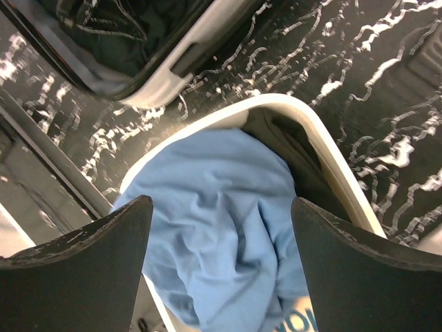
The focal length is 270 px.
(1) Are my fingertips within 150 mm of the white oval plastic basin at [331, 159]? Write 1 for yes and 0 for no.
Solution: 0
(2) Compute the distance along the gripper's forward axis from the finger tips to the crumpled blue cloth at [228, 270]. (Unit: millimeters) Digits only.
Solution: 9
